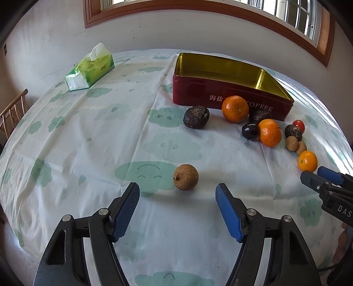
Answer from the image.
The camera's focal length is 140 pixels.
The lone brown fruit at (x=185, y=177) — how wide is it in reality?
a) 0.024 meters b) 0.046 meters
a) 0.024 meters
